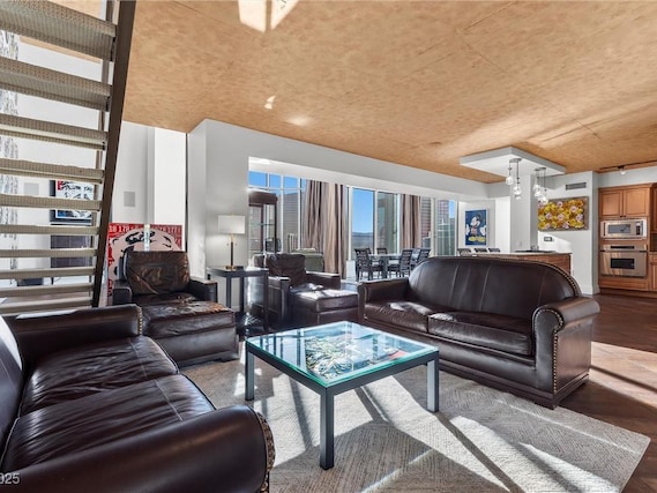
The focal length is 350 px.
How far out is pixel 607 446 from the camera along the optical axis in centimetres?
182

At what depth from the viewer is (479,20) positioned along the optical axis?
2.49m

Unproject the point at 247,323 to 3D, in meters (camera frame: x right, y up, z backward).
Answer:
(-1.02, -0.97, -4.35)

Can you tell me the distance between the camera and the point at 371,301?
140 inches

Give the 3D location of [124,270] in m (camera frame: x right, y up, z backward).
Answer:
(-2.12, -0.25, -3.58)

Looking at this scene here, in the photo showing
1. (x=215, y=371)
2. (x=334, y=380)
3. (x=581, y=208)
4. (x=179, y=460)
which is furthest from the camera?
(x=581, y=208)

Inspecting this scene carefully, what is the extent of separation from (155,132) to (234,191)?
256 cm

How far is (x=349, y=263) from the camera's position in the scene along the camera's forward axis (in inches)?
414

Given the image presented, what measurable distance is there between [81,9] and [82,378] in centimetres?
255

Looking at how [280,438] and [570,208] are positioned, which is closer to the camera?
[280,438]

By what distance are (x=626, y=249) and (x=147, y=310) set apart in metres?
8.72

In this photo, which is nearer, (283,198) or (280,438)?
(280,438)

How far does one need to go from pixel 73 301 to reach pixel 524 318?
12.4 ft

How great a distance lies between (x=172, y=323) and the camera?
2751 millimetres

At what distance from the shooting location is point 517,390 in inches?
93.4

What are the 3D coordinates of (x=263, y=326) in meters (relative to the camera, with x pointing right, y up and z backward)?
(-0.78, -0.95, -4.15)

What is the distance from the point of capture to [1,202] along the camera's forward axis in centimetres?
202

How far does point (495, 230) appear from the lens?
9.71 meters

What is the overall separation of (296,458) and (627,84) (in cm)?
449

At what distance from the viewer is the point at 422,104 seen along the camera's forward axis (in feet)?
13.2

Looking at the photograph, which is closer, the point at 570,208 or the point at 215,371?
the point at 215,371

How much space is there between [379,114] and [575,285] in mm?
2838

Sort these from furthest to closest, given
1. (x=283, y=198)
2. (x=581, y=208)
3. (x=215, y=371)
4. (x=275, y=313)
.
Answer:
(x=283, y=198) → (x=581, y=208) → (x=275, y=313) → (x=215, y=371)
